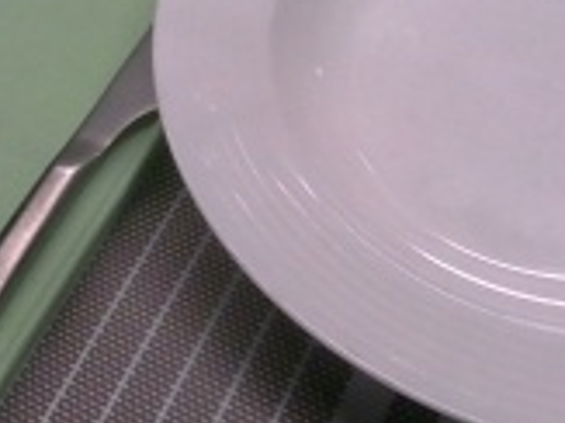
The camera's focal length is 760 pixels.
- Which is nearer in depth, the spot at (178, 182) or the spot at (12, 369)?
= spot at (12, 369)
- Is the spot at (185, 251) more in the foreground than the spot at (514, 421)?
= No.
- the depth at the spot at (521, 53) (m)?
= 0.23
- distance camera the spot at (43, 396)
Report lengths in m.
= 0.19
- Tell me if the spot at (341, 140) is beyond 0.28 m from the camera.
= No.
